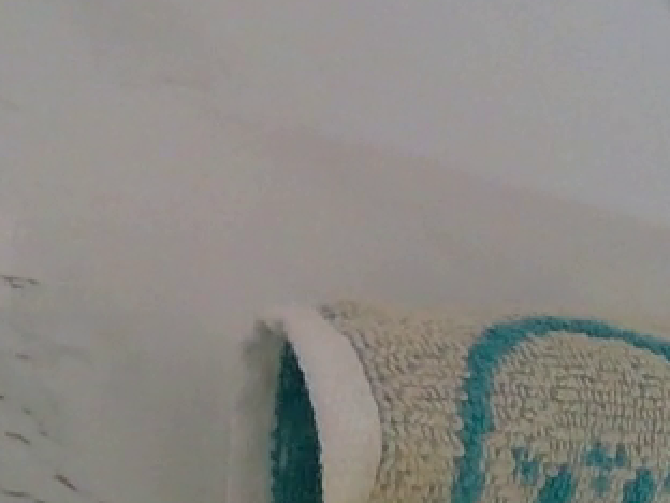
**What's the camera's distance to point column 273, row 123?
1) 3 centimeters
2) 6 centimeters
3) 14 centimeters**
3)

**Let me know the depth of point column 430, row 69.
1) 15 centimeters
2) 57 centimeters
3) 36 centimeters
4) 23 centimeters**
1)

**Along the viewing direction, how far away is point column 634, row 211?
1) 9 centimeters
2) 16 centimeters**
2)

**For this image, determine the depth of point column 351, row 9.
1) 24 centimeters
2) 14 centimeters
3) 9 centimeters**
2)

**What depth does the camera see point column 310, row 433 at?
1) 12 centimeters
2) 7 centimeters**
1)

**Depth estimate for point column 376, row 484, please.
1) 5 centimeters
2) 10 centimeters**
2)

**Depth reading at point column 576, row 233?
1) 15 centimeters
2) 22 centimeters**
1)

